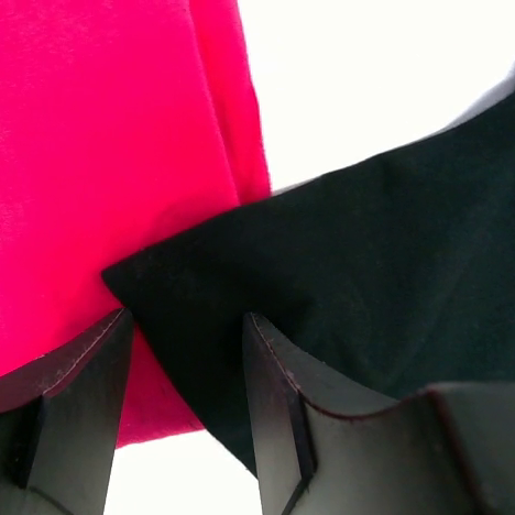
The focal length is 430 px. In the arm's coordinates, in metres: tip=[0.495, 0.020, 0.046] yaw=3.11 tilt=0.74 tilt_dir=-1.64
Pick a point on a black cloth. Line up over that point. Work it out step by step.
Black cloth: pixel (406, 266)
Where the gripper would land: (186, 320)
Offset right in the picture ~ 0.079 m
Offset up in the picture ~ 0.019 m
Picture right, in the arm's axes = (cos(yaw), sin(yaw)) = (cos(3.11), sin(3.11)) = (-1.000, 0.032)
Picture up, in the arm's axes = (-sin(yaw), cos(yaw)) = (-0.032, -1.000)
Move = offset right * picture right + offset up * picture up = 0.079 * (-1.000, 0.032) + 0.019 * (-0.032, -1.000) = (-0.080, -0.016) m
Goal = tip + move = (0.495, 0.020) + (-0.080, -0.016) = (0.415, 0.004) m
Distance to move = sqrt((-0.080)**2 + (-0.016)**2) = 0.082 m
Already lined up (within 0.02 m)? 0.082 >= 0.02, so no
